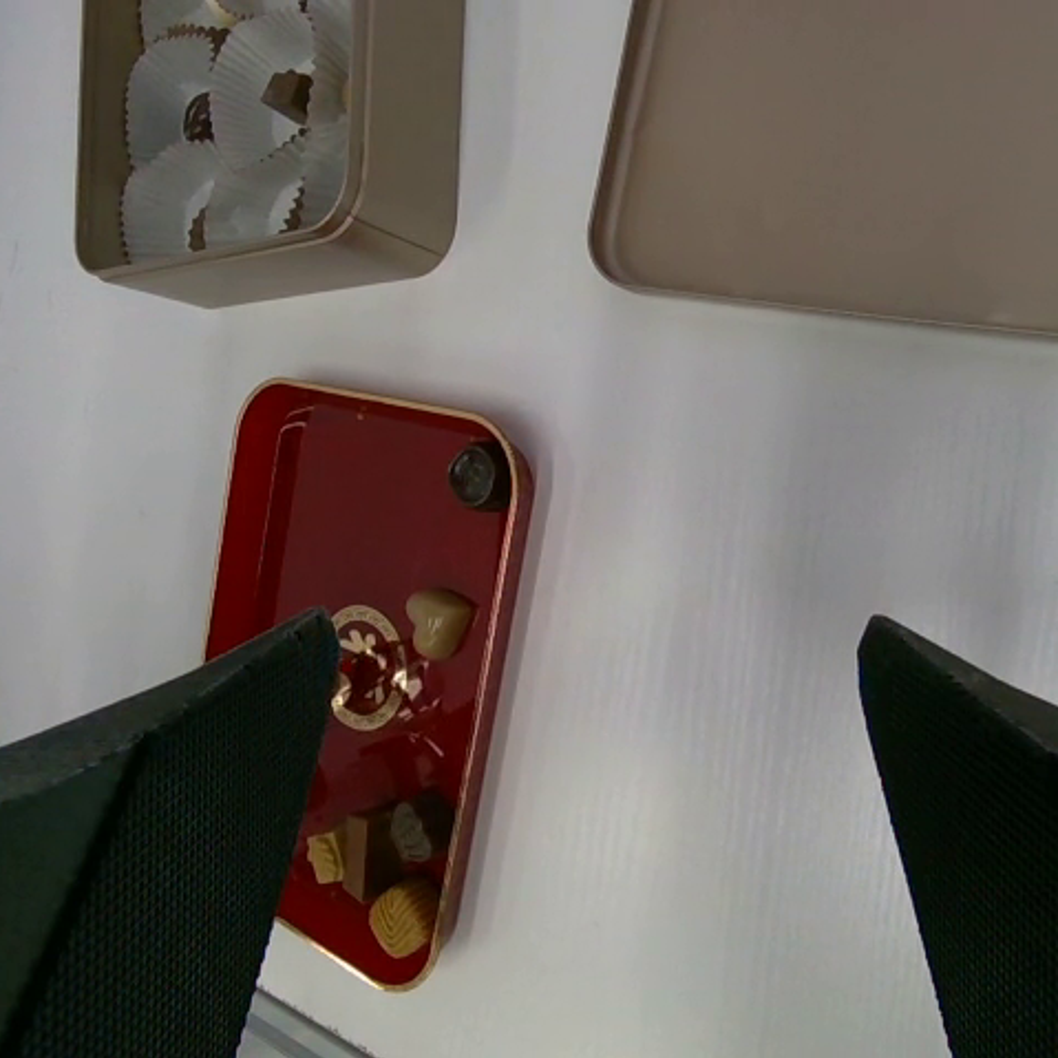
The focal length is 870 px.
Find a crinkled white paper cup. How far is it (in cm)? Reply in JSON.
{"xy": [168, 193], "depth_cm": 41.7}
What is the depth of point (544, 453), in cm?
34.0
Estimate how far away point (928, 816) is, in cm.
11.7
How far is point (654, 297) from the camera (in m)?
0.317
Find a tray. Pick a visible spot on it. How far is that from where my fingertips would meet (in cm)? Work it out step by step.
Where the fingertips would meet: at (594, 633), depth ≈ 14.9 cm
Tray: at (345, 517), depth ≈ 39.1 cm
Ahead = object depth - fingertip depth = 39.1 - 14.9 = 24.2 cm
Right of the fingertips ≈ -11.7 cm
Down from the fingertips ≈ -2.3 cm
Straight-line distance = √(ahead² + right² + down²) = √(24.2² + (-11.7)² + (-2.3)²) = 27.0 cm
